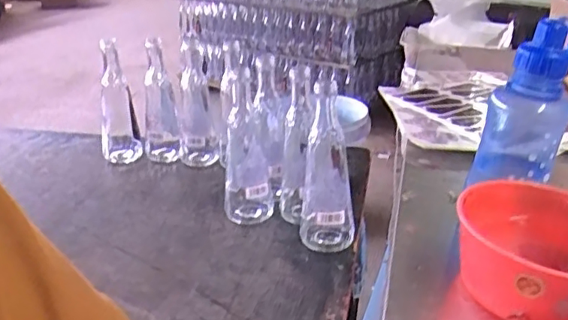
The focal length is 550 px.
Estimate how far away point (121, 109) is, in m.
0.918
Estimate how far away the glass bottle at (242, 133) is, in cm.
75.0
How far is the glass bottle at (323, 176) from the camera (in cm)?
68.4
